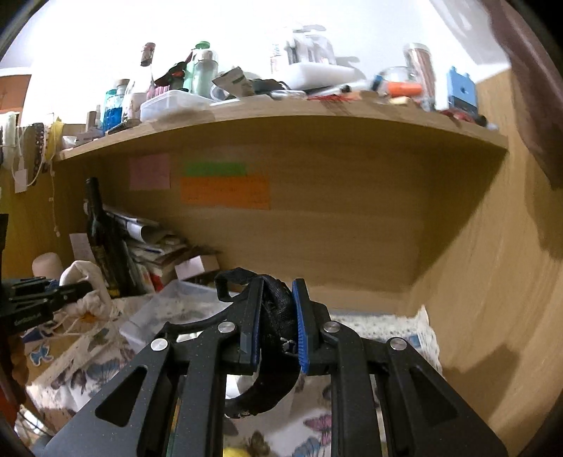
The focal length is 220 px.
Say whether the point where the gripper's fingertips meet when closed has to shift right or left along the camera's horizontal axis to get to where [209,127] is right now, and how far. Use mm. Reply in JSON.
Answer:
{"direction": "left", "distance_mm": 74}

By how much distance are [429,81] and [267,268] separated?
18.94 inches

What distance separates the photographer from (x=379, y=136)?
0.24 meters

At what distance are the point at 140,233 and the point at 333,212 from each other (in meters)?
0.38

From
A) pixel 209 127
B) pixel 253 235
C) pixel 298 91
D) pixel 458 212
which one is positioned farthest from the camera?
pixel 253 235

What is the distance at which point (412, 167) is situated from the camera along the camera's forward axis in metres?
0.33

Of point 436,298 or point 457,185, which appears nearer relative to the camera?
point 457,185

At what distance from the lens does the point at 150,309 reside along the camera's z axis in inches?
12.05

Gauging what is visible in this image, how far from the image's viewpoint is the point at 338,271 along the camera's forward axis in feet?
1.41

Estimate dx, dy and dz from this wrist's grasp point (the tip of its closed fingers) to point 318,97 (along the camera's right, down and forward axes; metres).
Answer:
(0.035, -0.153, 0.029)

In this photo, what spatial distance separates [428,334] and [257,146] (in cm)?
45.7

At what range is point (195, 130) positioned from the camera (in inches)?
8.72

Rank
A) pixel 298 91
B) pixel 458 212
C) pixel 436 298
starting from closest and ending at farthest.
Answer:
1. pixel 298 91
2. pixel 458 212
3. pixel 436 298

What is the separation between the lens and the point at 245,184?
1.372 feet

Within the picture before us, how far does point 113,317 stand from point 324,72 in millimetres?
544

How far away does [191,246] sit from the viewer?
0.49 m

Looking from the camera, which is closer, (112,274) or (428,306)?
(428,306)

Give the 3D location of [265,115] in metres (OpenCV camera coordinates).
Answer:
(-0.010, -0.104, 0.172)

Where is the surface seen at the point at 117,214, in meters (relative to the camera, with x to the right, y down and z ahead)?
(-0.322, -0.038, 0.355)

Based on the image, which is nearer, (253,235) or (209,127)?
(209,127)

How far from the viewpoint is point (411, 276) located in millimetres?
393

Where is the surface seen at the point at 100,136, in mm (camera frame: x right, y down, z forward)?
(-301, -166, 254)

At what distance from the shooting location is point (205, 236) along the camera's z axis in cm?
47.4

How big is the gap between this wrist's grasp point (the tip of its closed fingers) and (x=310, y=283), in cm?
33.9

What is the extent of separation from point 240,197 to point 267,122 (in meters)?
0.24

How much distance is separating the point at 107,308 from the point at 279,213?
0.34 metres

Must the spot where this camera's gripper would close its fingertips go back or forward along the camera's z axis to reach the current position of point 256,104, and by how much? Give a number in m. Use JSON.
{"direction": "forward", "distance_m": 0.040}
